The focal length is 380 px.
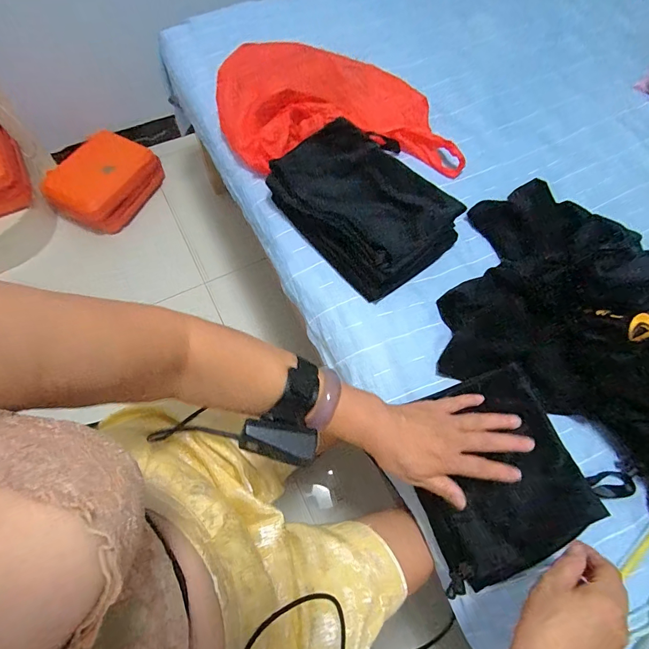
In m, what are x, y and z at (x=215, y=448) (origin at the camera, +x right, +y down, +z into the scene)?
(-0.135, 0.154, 0.467)

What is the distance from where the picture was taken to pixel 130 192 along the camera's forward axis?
117.9cm

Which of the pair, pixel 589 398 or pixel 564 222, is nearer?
pixel 589 398

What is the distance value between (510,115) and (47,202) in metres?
1.230

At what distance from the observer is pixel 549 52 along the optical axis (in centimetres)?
84.5

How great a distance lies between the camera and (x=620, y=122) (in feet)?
2.493

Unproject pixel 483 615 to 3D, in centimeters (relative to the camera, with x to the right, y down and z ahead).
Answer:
(18.0, 33.1, 43.0)

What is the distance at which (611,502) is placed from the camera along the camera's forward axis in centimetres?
47.0

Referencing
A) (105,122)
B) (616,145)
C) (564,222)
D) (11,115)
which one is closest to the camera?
(564,222)

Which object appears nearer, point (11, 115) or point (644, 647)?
point (644, 647)

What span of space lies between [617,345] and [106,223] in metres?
1.300

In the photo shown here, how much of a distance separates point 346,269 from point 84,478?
0.458 meters

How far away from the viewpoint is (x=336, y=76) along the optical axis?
669mm

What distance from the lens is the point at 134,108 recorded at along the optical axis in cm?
118.1

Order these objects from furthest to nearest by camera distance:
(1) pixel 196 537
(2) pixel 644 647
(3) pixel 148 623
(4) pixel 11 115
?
(4) pixel 11 115 → (2) pixel 644 647 → (1) pixel 196 537 → (3) pixel 148 623

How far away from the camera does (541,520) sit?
45.1cm

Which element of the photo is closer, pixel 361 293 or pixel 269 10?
pixel 361 293

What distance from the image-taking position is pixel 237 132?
66.5 centimetres

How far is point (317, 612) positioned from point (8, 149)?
4.518 feet

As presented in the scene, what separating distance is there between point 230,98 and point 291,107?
112mm

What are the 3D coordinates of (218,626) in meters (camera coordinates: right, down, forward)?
(-0.093, 0.267, 0.333)

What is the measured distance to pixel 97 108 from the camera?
1148mm

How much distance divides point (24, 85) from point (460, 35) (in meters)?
1.112
